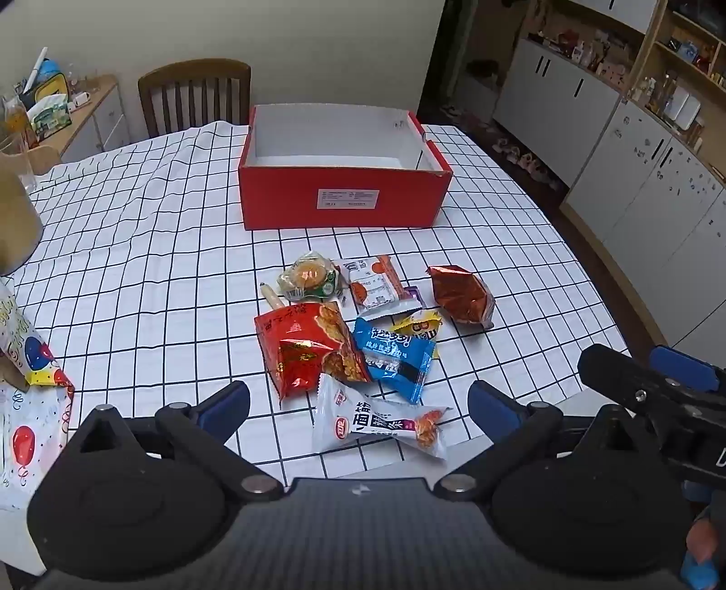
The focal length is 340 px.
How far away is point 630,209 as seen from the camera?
1.464 metres

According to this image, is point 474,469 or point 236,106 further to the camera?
point 236,106

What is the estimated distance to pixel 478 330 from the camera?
410 millimetres

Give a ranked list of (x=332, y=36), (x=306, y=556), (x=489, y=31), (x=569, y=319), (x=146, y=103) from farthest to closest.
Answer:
(x=489, y=31) > (x=332, y=36) > (x=146, y=103) > (x=569, y=319) > (x=306, y=556)

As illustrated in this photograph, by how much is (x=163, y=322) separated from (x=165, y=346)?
0.107 ft

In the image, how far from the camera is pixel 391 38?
1062mm

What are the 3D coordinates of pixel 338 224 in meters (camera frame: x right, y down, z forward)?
(-0.029, -0.111, 0.474)

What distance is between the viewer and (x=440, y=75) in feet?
8.829

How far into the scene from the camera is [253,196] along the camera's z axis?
0.404m

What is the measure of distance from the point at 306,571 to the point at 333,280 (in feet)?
1.191

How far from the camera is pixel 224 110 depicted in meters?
1.067

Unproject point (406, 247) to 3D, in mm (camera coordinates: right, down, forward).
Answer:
(68, -78, 475)

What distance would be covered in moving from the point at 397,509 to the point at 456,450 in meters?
0.303

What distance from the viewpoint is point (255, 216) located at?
1.423 feet

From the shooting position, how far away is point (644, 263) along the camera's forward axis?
4.731 feet

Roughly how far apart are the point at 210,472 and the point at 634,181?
7.271 feet

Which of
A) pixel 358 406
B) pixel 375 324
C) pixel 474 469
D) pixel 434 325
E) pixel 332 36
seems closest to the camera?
pixel 474 469

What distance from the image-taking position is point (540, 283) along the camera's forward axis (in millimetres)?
476

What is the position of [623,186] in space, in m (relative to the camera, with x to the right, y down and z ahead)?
(1.564, -0.688, 1.466)

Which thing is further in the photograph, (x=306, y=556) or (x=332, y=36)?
(x=332, y=36)

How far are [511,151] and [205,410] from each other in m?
2.777

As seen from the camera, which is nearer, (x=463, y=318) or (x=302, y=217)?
(x=463, y=318)

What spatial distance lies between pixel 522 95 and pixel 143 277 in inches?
106.43
